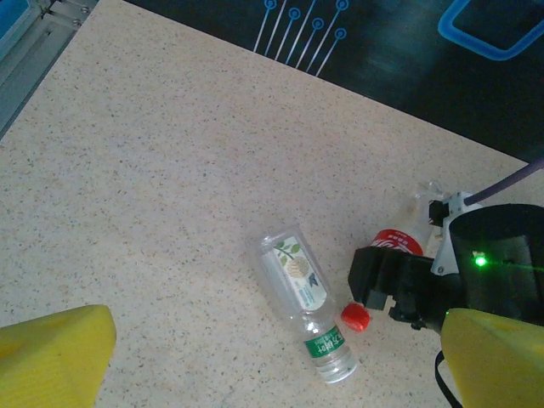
sideways alignment to the small bottle @ (293,280):
right by 17 millimeters
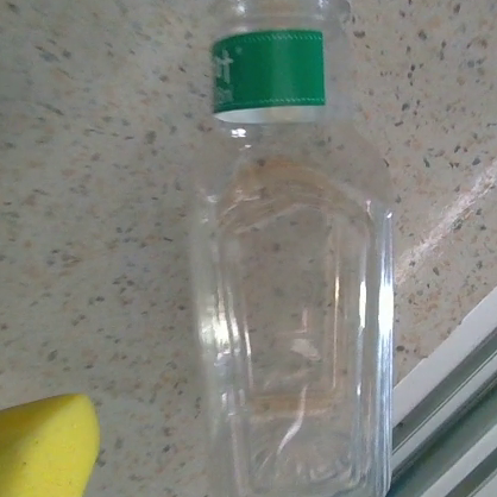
sideways alignment to the green label @ (263,68):
left by 14 millimeters
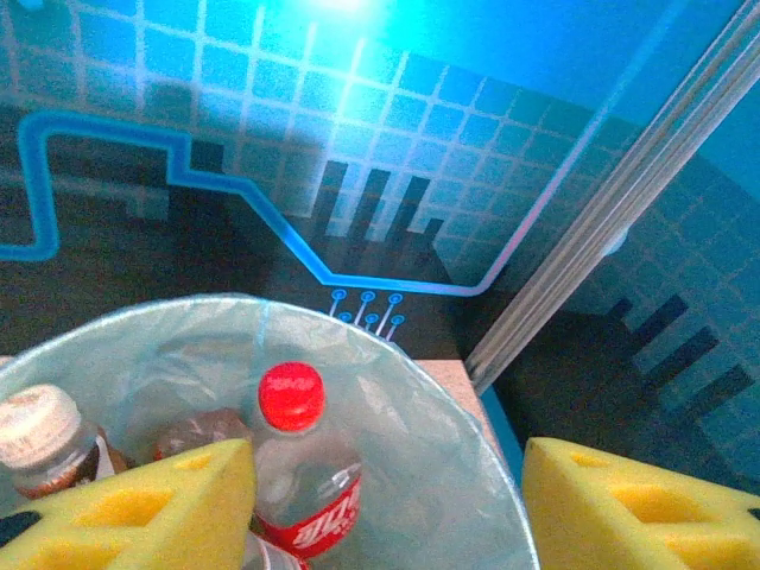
sideways alignment to the bottle @ (54,450):
left by 139 millimeters
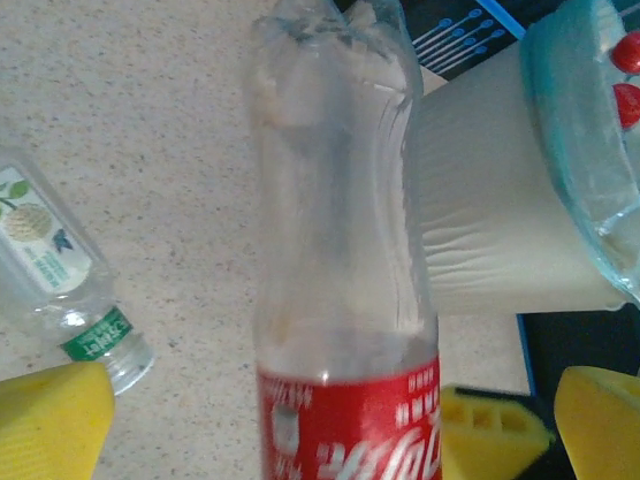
sideways alignment to the bottle @ (24,248):
left by 173 millimeters
